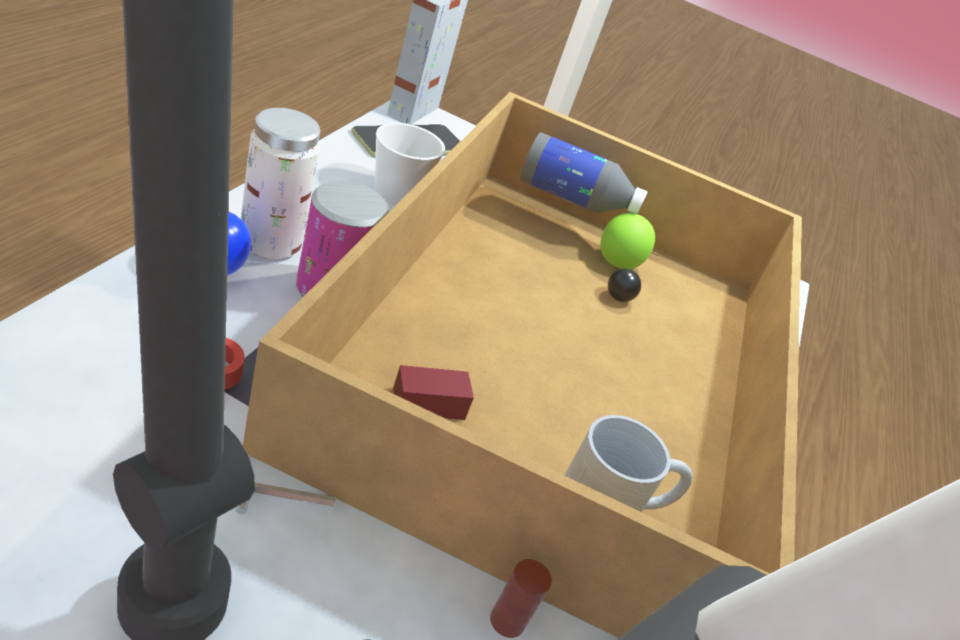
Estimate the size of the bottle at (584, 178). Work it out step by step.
True span ≈ 14.8 cm
Endpoints: (528, 155), (641, 202)
Span in the image = √((641 − 528)² + (202 − 155)²) = 122 px
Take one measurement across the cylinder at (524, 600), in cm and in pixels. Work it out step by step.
True span ≈ 2.6 cm
Endpoints: (504, 588), (536, 608)
Span in the image = √((536 − 504)² + (608 − 588)²) = 38 px
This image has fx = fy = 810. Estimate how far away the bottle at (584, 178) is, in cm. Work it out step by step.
Distance from the camera = focal length × true span / span in the image = 810 × 14.8 / 122 = 98.3 cm
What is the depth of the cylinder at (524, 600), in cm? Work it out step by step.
Distance from the camera = focal length × true span / span in the image = 810 × 2.6 / 38 = 55.4 cm
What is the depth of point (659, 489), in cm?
73.9
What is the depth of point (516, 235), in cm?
100.8
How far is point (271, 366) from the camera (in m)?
0.58
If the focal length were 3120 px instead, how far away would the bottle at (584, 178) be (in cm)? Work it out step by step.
Distance from the camera = focal length × true span / span in the image = 3120 × 14.8 / 122 = 378.5 cm
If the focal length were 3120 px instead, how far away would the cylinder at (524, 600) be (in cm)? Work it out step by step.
Distance from the camera = focal length × true span / span in the image = 3120 × 2.6 / 38 = 213.5 cm
